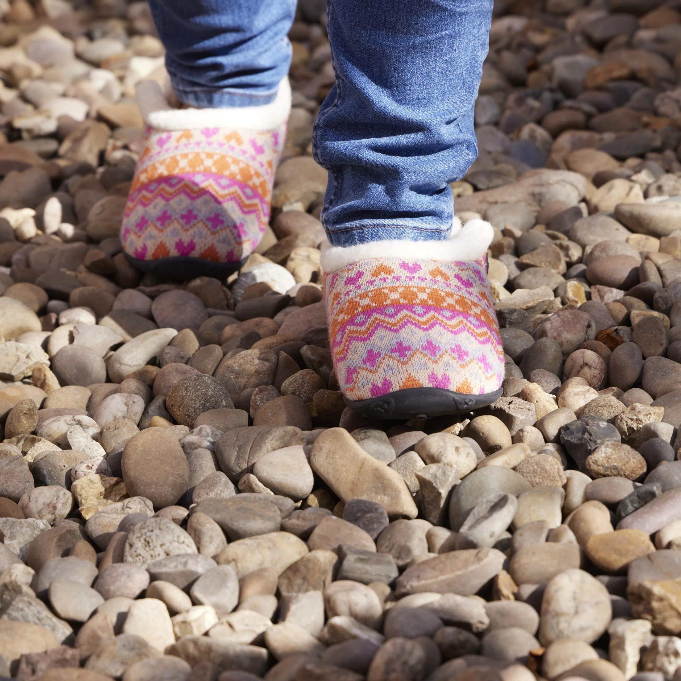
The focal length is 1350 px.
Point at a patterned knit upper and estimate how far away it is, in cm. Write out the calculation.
Position in the image: (412, 327)
Edge pixels: (327, 316), (500, 338)
Span in the image = √((500 − 327)² + (338 − 316)²) = 174 px
Physical span ≈ 9.8 cm
Distance from the camera = focal length × physical span / span in the image = 1350 × 9.8 / 174 = 76.0 cm
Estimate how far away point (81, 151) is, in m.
1.244
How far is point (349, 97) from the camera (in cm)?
76.1
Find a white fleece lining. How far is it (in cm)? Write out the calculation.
Position in the image: (418, 250)
Edge pixels: (321, 259), (493, 236)
Span in the image = √((493 − 321)² + (259 − 236)²) = 174 px
Physical span ≈ 10.2 cm
Distance from the camera = focal length × physical span / span in the image = 1350 × 10.2 / 174 = 79.1 cm
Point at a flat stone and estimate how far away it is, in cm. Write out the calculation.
Position in the image: (451, 573)
Edge pixels: (395, 585), (503, 560)
Span in the image = √((503 − 395)² + (585 − 560)²) = 111 px
Physical span ≈ 5.2 cm
Distance from the camera = focal length × physical span / span in the image = 1350 × 5.2 / 111 = 63.2 cm
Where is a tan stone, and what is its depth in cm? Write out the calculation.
Position in the image: (363, 475)
Edge pixels: (315, 443), (417, 513)
Span in the image = √((417 − 315)² + (513 − 443)²) = 124 px
Physical span ≈ 6.5 cm
Distance from the camera = focal length × physical span / span in the image = 1350 × 6.5 / 124 = 70.8 cm
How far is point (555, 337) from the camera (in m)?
0.831
